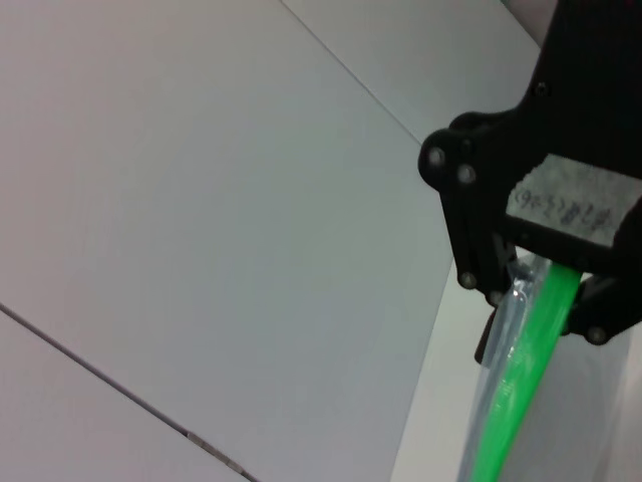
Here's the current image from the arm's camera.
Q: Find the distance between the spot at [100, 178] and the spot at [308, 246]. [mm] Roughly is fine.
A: 145mm
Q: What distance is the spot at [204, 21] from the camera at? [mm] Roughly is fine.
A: 400mm
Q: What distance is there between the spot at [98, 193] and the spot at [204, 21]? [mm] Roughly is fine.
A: 140mm
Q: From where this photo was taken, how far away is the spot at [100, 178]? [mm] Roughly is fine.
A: 341mm
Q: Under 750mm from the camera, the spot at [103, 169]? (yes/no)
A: yes
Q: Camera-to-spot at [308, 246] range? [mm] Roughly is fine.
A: 422mm
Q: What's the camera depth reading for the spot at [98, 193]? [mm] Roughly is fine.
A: 339mm
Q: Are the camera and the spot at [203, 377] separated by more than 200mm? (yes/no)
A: yes
